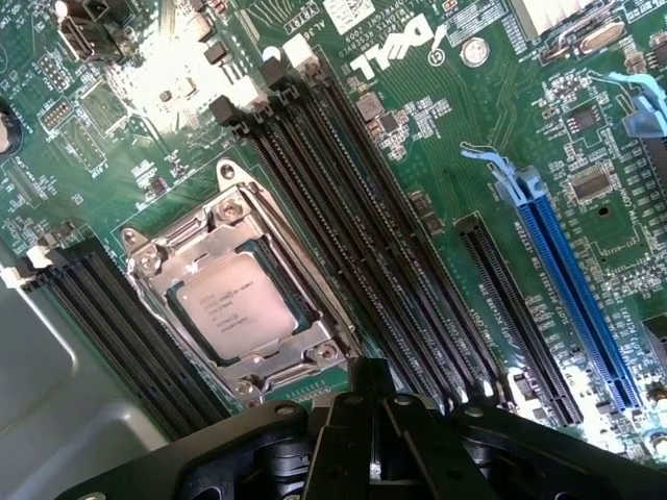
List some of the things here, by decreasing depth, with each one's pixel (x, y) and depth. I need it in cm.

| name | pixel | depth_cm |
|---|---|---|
| black expansion slot | [90, 286] | 18.3 |
| black memory slot | [408, 366] | 16.4 |
| silver CPU processor | [232, 282] | 16.2 |
| black memory slot | [498, 282] | 14.3 |
| black memory slot | [302, 165] | 14.2 |
| black memory slot | [390, 200] | 14.1 |
| black memory slot | [315, 127] | 13.8 |
| green motherboard | [453, 95] | 13.0 |
| blue expansion slot | [525, 191] | 12.6 |

